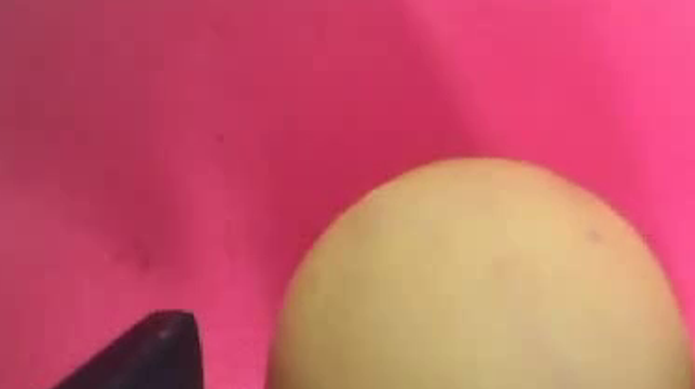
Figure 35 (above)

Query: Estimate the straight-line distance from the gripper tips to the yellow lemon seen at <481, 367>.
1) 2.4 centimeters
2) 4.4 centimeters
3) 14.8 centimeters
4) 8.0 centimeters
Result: 1) 2.4 centimeters
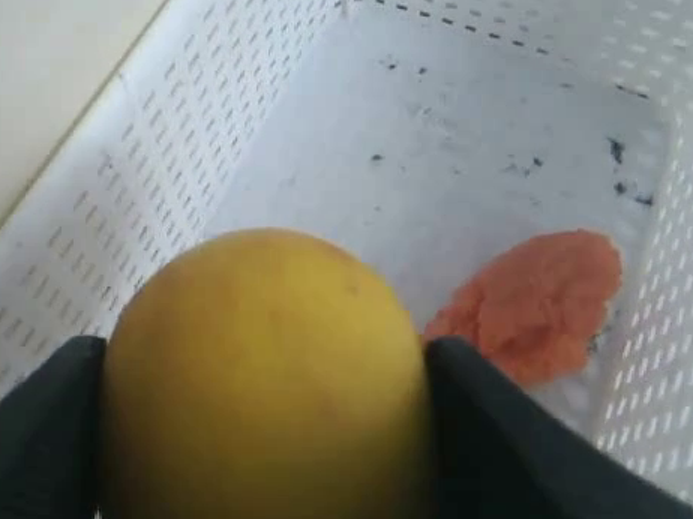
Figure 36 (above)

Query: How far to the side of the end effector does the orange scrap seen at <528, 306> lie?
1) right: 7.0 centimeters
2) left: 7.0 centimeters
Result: 1) right: 7.0 centimeters
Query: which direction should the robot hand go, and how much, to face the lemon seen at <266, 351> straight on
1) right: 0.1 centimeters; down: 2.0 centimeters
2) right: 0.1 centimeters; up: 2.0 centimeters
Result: 2) right: 0.1 centimeters; up: 2.0 centimeters
